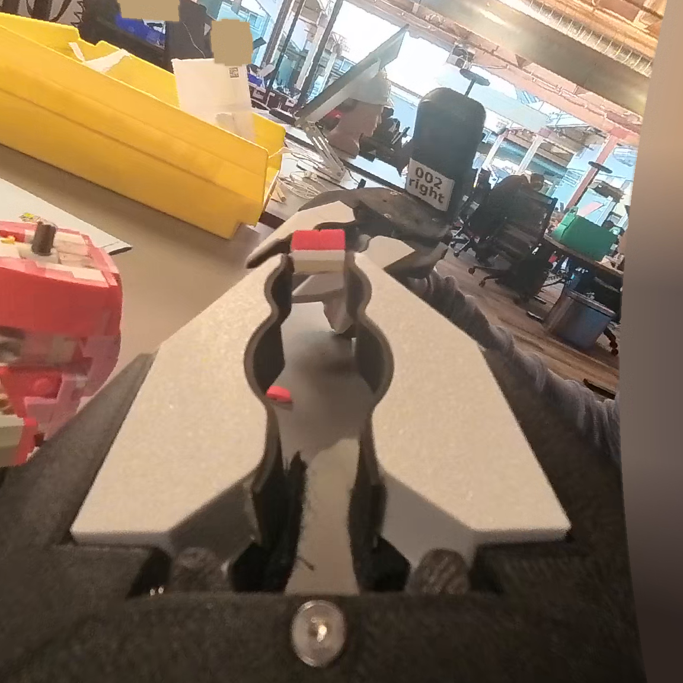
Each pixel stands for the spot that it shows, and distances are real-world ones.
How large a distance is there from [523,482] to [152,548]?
0.173 ft

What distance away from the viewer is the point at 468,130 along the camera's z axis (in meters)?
0.308

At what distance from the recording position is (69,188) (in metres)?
0.412

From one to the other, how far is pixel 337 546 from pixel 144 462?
0.502 ft

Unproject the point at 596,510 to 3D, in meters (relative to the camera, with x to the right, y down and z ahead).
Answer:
(0.035, 0.023, 0.070)

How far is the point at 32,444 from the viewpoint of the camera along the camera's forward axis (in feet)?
0.464

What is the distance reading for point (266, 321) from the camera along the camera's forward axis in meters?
0.103

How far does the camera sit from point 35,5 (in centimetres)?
245.4

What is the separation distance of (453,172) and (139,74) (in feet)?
1.500

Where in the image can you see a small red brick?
(278,393)

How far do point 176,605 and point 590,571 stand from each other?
5.0 cm

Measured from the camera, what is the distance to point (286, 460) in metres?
0.239

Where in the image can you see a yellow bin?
(112, 115)

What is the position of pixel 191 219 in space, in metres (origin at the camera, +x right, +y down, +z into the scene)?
(-0.152, -0.124, 0.469)

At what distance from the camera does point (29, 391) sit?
133 millimetres

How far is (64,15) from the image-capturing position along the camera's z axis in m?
2.921
